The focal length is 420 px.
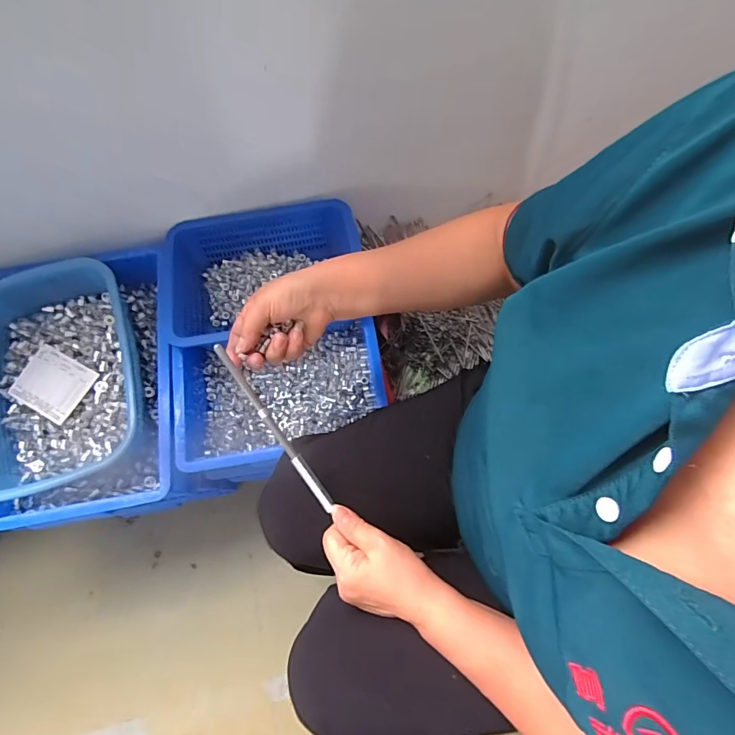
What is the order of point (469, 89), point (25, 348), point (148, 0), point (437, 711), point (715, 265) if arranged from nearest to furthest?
point (715, 265)
point (437, 711)
point (148, 0)
point (469, 89)
point (25, 348)

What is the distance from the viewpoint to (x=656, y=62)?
0.634 meters

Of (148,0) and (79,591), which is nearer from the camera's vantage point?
(148,0)

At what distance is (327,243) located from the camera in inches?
30.20

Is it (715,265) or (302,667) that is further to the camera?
(302,667)

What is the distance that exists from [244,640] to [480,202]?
965mm

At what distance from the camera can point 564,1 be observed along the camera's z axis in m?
0.519

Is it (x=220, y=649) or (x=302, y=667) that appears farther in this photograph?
(x=220, y=649)

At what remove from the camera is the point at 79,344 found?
2.218ft

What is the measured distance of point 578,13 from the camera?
0.545 metres

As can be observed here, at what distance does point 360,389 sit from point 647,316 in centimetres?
49.8

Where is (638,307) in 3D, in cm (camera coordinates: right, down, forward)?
(12.9, -2.8, 19.9)

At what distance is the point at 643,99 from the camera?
69.1 centimetres

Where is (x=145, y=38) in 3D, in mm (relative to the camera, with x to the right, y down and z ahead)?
(-266, -394, 502)

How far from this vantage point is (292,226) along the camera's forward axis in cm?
73.2

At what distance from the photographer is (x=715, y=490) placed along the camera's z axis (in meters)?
0.164

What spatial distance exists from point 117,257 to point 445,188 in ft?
1.915

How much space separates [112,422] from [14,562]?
508 millimetres

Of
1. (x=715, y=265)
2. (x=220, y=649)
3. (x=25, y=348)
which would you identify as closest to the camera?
(x=715, y=265)

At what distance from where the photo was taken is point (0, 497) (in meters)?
0.551

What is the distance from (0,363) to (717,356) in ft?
2.920

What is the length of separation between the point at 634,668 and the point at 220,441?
23.16 inches

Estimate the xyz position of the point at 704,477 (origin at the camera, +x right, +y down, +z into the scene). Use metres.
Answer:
(0.135, 0.044, 0.167)
